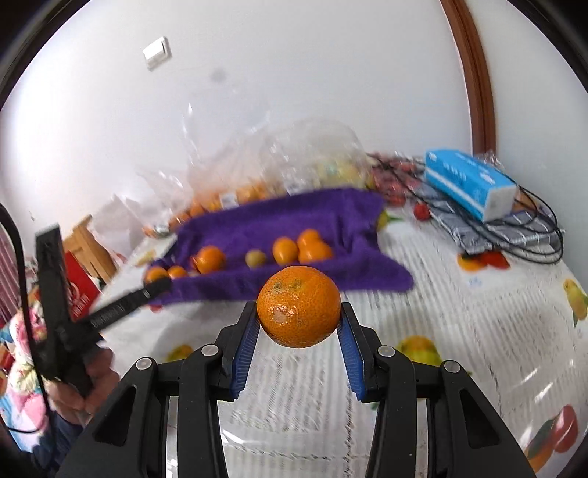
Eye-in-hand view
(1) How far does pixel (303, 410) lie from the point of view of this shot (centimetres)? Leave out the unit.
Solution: 14.7
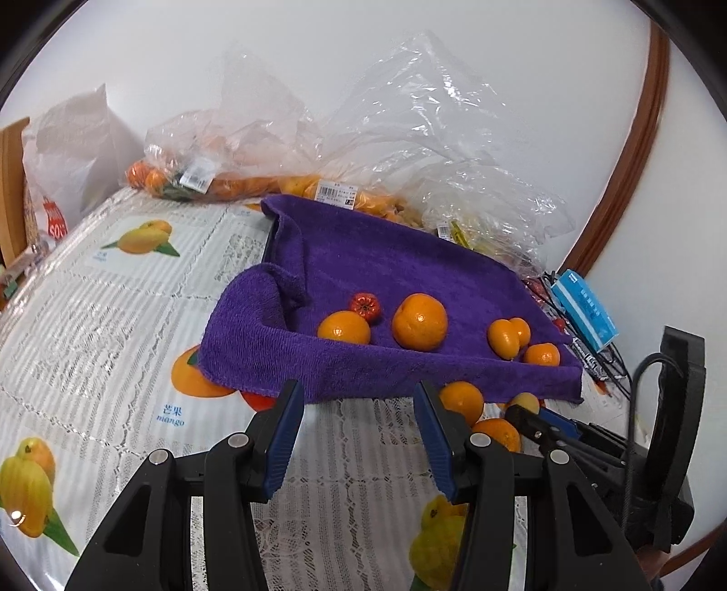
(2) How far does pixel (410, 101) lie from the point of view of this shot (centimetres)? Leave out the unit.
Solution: 19.5
